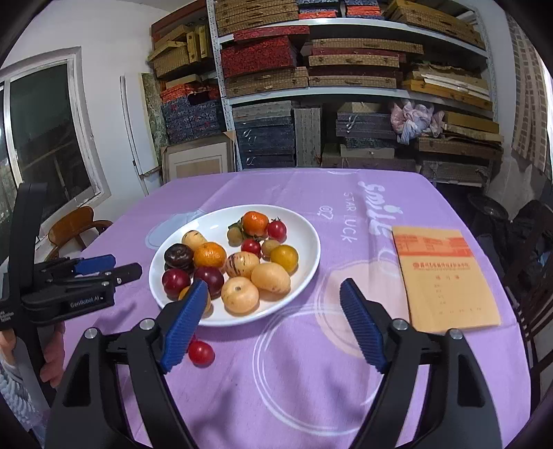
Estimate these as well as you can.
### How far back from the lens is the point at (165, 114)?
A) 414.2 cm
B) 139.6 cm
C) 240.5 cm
B) 139.6 cm

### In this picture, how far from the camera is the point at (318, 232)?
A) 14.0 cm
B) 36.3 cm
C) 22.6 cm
B) 36.3 cm

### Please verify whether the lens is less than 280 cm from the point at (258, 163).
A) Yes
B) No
A) Yes

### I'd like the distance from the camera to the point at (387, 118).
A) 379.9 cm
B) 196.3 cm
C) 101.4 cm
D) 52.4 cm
C) 101.4 cm

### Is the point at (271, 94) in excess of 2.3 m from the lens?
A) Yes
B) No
B) No

